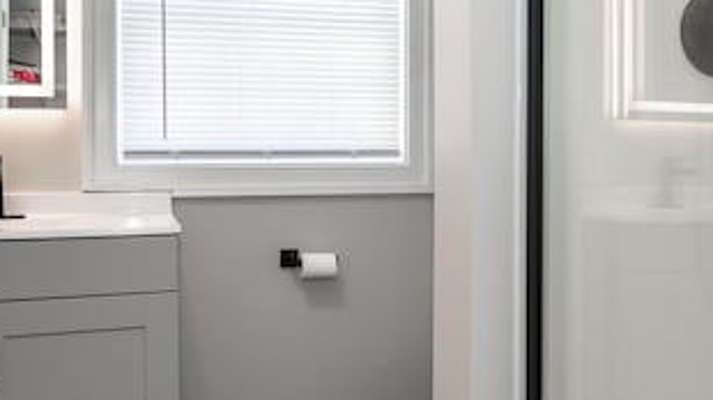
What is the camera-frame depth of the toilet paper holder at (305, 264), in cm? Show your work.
Edges: (278, 262), (339, 268)
Actual span parallel to the image plane ≈ 20.2 cm
Span in the image = √((339 − 278)² + (268 − 262)²) = 61 px
Focal length ≈ 740 px
Depth = focal length × actual span / span in the image = 740 × 20.2 / 61 = 245.0 cm
